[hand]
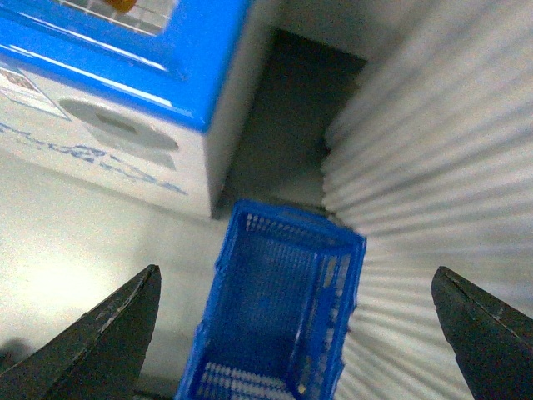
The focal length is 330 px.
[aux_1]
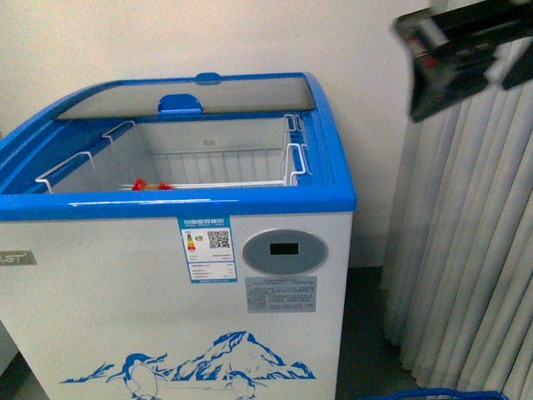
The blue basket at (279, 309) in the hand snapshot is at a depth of 819 millimeters.
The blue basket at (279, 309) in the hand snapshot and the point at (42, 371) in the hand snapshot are 794 millimeters apart.
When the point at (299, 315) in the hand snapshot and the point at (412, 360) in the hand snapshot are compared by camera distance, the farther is the point at (299, 315) in the hand snapshot.
